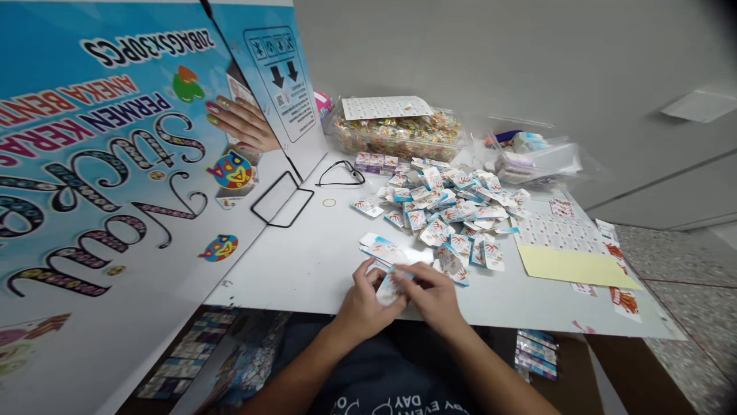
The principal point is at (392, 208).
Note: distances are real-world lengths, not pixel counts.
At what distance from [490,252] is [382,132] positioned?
1.699ft

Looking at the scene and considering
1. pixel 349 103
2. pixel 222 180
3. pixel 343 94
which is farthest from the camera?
pixel 343 94

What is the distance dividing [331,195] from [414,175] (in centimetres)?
23.4

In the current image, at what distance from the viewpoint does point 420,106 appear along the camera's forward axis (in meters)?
0.570

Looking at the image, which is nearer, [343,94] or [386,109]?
[386,109]

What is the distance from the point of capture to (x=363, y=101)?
60.2 centimetres

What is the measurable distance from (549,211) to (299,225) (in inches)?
29.03

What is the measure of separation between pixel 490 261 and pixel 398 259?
196 mm

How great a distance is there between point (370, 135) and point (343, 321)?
0.577 metres

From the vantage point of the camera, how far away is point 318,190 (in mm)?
498

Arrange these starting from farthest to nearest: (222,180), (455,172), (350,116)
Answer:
1. (350,116)
2. (455,172)
3. (222,180)

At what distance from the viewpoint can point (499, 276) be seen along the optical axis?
405 mm

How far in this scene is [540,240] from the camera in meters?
0.495

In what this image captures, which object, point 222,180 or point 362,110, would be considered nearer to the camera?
point 222,180

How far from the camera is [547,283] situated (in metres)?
0.416

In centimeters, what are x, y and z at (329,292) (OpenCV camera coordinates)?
(-11.6, 20.6, 33.4)

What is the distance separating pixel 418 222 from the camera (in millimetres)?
426

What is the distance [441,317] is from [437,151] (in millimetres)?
554

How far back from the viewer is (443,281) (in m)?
0.272

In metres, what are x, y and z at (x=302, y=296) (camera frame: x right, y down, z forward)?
(-0.162, 0.211, 0.325)

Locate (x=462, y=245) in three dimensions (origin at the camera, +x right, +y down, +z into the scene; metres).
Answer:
(0.156, 0.112, 0.407)

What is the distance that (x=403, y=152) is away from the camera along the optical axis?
0.596 metres

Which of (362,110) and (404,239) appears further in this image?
(362,110)
